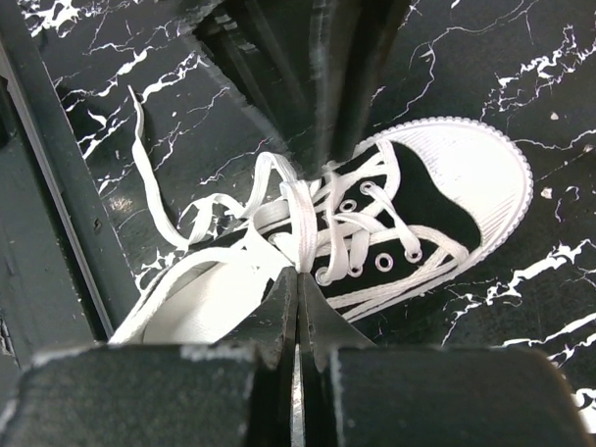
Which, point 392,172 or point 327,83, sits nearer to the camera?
point 327,83

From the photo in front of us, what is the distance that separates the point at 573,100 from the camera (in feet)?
0.754

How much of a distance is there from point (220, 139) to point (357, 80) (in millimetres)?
144

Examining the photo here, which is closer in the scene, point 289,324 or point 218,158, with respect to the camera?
point 289,324

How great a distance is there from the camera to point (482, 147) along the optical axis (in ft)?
0.637

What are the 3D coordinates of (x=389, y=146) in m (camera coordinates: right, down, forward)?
(0.050, -0.042, 0.208)

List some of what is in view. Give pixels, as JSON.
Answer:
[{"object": "white lace", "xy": [303, 222]}]

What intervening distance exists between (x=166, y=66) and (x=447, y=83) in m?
0.210

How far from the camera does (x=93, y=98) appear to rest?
12.29 inches

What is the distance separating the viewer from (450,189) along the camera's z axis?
194mm

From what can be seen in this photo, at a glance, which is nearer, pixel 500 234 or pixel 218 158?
pixel 500 234

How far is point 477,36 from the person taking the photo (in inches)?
9.89

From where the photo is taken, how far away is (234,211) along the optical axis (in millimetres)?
262

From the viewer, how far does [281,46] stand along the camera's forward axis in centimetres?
13.7

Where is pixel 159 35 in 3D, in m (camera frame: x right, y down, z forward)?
(-0.112, -0.151, 0.310)

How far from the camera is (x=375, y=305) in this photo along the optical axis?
0.182 meters

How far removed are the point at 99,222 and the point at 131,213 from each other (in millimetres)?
31

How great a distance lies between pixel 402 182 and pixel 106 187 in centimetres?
22.0
